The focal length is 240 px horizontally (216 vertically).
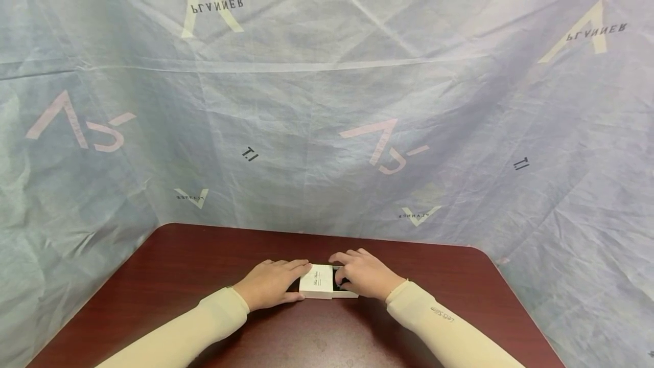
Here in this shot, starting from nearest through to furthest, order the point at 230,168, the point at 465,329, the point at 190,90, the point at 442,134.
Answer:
the point at 465,329, the point at 190,90, the point at 442,134, the point at 230,168

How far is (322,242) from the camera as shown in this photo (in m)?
0.74

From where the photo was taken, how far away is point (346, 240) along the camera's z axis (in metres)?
0.76

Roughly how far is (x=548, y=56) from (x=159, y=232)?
101.1 cm

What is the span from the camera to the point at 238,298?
1.444ft

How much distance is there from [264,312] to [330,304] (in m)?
0.15

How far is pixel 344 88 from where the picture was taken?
43.3cm

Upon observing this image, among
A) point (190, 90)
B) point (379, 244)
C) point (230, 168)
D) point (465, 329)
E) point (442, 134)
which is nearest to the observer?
point (465, 329)

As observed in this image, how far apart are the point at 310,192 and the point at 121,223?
453 millimetres

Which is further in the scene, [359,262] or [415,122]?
[359,262]

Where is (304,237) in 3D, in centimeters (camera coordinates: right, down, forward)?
(-6.6, 18.5, 74.7)

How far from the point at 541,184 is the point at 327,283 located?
573 mm

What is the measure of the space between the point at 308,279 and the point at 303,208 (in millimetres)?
191

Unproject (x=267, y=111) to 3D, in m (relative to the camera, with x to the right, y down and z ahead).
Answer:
(-0.112, -0.152, 0.460)

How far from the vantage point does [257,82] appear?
42.5 centimetres

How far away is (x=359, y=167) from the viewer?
1.757ft

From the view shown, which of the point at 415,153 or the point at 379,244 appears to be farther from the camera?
the point at 379,244

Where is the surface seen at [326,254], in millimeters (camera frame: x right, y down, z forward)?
(0, 217, 664)

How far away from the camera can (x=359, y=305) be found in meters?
0.56

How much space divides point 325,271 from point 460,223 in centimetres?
42.2

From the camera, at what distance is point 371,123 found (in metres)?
0.48

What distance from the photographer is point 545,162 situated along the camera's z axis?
0.55m

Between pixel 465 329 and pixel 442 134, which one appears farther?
pixel 442 134
